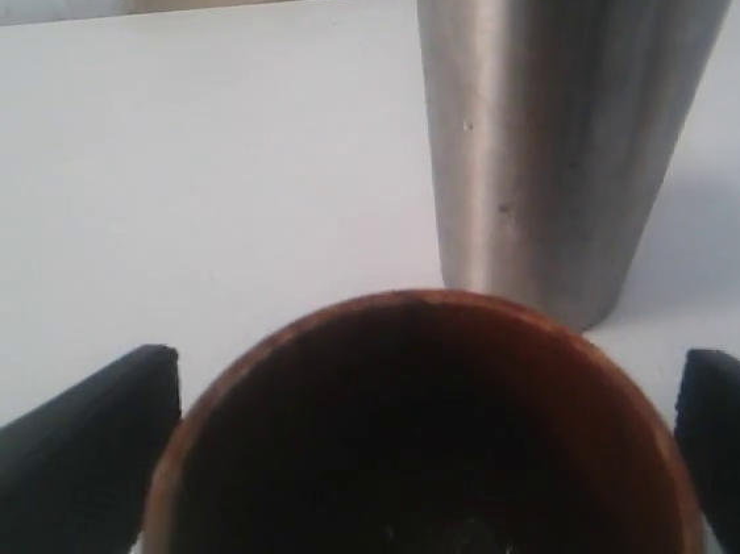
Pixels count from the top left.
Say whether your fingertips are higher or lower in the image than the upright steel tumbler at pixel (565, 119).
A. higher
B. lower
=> B
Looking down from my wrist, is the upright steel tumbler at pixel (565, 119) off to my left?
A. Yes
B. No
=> B
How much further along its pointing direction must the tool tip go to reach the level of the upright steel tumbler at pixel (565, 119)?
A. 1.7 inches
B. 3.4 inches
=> A
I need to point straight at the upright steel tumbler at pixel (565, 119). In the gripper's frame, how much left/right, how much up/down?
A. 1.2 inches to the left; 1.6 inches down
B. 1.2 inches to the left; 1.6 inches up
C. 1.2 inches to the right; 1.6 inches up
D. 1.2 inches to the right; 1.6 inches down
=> C
